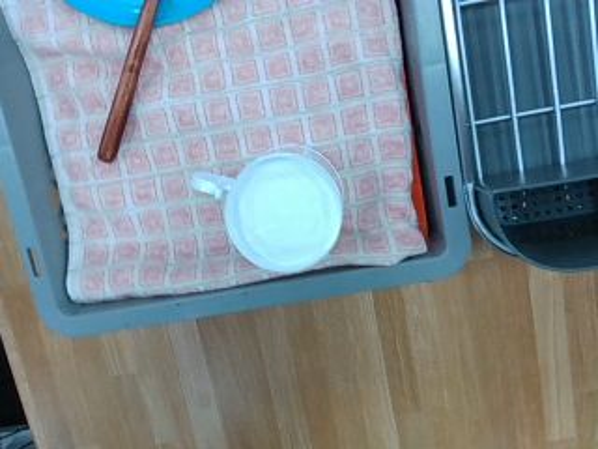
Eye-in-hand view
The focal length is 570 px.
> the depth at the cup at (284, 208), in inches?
Around 12.6 inches
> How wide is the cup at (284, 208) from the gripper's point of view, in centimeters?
Around 6.7 centimeters
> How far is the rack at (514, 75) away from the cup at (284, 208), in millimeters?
Around 223 millimeters
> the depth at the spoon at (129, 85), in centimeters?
Around 37.6 centimeters
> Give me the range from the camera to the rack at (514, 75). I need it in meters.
Around 0.428 meters
